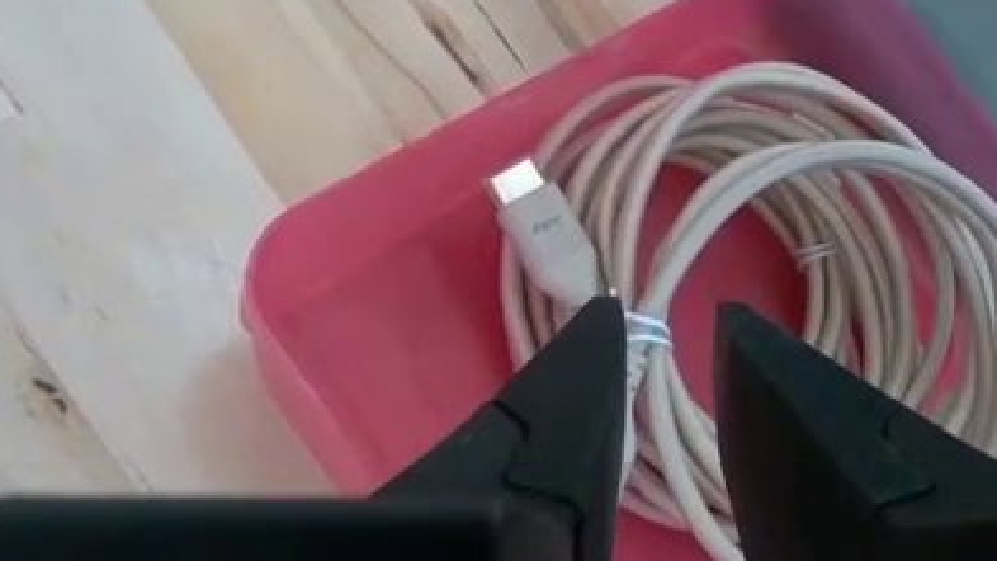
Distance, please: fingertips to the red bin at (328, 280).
15.0 cm

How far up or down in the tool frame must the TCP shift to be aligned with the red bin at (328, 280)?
down by 4.8 cm

